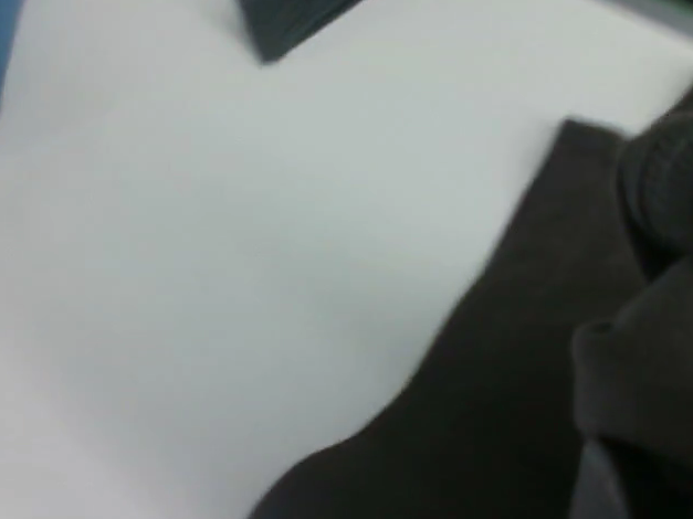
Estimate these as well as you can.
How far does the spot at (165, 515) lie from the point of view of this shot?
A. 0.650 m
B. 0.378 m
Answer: B. 0.378 m
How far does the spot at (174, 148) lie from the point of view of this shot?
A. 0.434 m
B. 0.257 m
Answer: A. 0.434 m
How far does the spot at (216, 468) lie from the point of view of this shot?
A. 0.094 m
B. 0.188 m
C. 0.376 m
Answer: C. 0.376 m
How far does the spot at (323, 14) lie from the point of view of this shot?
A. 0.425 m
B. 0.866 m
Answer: A. 0.425 m
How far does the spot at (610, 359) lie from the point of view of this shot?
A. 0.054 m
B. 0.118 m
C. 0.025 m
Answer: B. 0.118 m
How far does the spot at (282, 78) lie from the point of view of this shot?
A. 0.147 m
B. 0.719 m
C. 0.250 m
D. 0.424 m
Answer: D. 0.424 m
